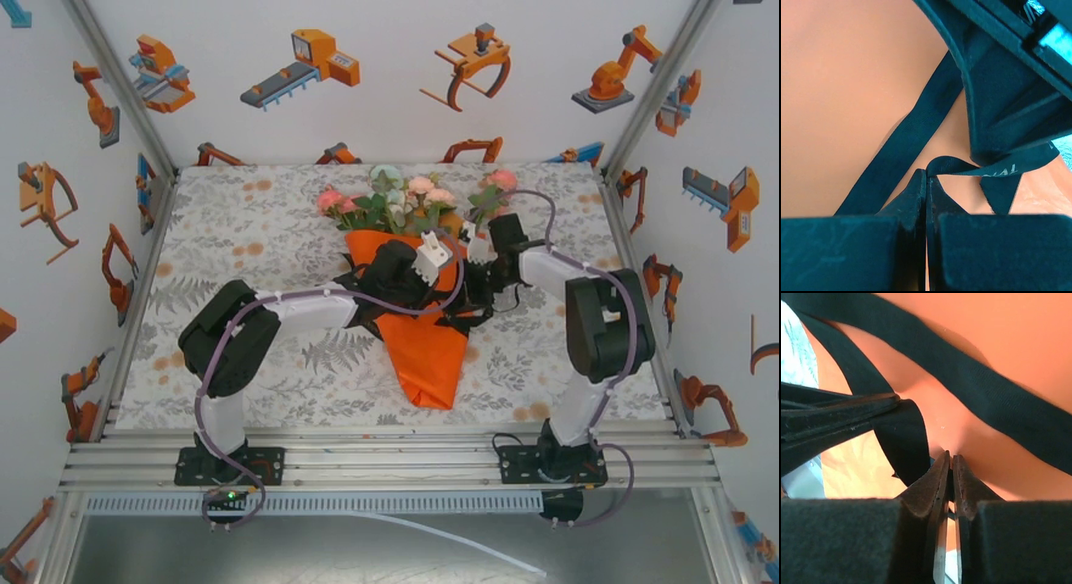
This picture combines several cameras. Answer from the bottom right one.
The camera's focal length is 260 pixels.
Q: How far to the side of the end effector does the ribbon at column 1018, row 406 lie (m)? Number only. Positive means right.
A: 0.029
